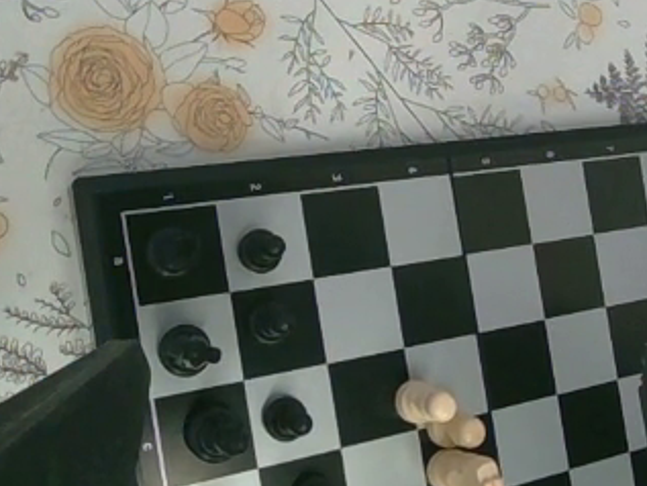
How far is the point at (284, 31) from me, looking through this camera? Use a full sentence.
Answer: Along the camera's viewing axis, the point at (284, 31) is 0.349m out.
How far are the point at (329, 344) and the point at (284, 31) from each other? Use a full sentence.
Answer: The estimated distance from the point at (284, 31) to the point at (329, 344) is 0.123m.
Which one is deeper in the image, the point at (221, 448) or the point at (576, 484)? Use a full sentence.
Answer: Seen from the camera, of the point at (576, 484) and the point at (221, 448) the further one is the point at (576, 484).
